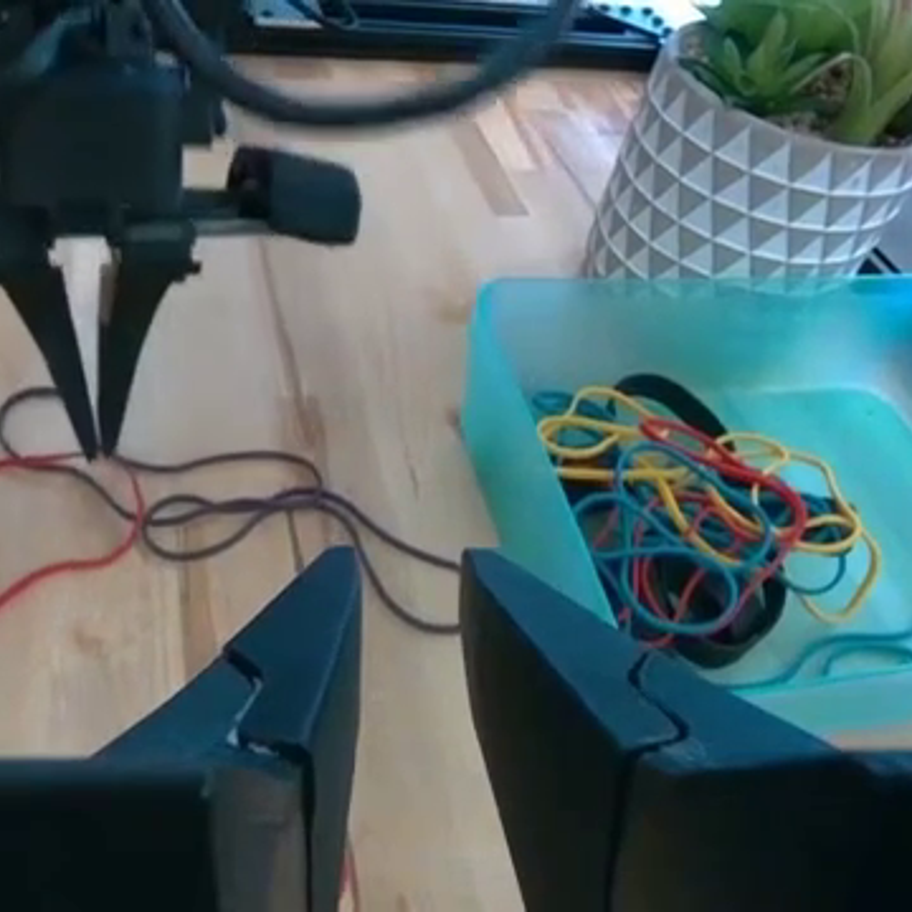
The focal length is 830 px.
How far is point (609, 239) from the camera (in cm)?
42.4
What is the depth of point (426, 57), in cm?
62.2
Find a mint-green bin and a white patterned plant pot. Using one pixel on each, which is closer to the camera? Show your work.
Mint-green bin: pixel (887, 371), depth ~ 42.3 cm
White patterned plant pot: pixel (746, 201), depth ~ 35.6 cm
Depths: 35.6 < 42.3
Answer: white patterned plant pot
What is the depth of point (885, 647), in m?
0.32
